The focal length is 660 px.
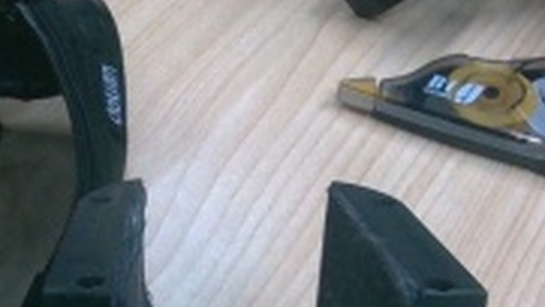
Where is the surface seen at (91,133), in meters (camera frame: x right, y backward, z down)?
(-0.038, -0.134, -0.004)

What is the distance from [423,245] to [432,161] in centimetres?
15.6

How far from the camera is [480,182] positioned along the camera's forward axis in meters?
0.236

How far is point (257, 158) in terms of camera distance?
23.3 cm

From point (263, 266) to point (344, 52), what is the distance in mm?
107

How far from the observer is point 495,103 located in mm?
243

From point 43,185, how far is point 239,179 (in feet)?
0.220

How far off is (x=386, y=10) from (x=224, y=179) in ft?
0.354

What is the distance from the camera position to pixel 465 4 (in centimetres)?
30.1

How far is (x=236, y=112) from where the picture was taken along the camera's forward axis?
246mm

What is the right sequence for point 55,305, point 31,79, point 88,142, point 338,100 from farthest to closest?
point 338,100 → point 31,79 → point 88,142 → point 55,305

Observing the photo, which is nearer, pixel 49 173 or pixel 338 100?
pixel 49 173

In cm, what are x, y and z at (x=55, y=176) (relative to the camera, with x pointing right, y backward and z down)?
(-7.5, -21.8, 0.8)

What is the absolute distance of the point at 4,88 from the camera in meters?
0.205

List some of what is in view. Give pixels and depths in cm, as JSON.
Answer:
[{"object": "correction tape roller", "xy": [501, 109], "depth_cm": 24.2}]

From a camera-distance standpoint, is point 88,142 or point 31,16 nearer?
point 88,142

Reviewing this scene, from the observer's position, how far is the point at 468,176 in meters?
0.238

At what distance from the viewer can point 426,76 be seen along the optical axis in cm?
24.9
